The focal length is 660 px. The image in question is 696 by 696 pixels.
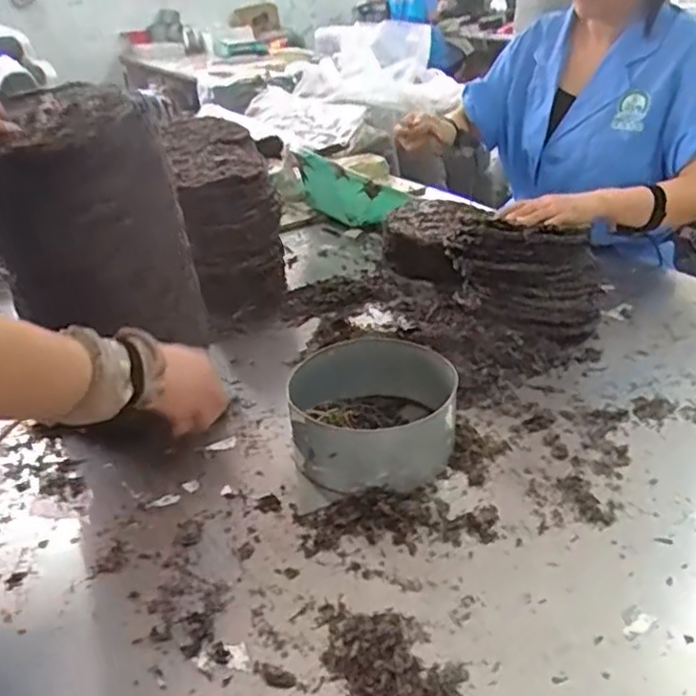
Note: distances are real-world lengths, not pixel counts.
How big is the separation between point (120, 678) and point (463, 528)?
0.342 metres

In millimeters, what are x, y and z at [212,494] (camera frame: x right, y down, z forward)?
(-152, 165, 739)

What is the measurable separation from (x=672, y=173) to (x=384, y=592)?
947 mm

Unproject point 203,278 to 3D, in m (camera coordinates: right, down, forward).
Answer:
(-0.236, -0.113, 1.072)

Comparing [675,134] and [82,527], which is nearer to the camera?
[82,527]

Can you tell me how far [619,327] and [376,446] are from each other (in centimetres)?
54.8

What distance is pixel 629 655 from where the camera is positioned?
0.544 metres

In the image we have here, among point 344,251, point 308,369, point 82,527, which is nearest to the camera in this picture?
point 82,527

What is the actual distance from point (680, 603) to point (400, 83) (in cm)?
174.6

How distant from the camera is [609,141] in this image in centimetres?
121.8

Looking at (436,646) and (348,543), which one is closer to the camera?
(436,646)

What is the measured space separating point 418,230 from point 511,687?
842 mm

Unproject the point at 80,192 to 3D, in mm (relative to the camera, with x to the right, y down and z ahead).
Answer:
(-279, -162, 688)

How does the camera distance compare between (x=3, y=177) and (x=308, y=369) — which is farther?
(x=308, y=369)

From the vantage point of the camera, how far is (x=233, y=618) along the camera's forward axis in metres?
0.590

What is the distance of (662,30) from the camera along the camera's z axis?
1.176 meters

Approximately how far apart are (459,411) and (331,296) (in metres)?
0.400

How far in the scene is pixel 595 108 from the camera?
4.047ft

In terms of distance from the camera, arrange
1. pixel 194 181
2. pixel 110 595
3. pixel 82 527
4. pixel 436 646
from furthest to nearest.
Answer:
pixel 194 181 → pixel 82 527 → pixel 110 595 → pixel 436 646

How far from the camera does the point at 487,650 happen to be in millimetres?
551

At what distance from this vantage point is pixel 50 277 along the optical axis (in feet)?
2.338

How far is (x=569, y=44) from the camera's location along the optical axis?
1278 millimetres

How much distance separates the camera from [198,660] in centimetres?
55.5
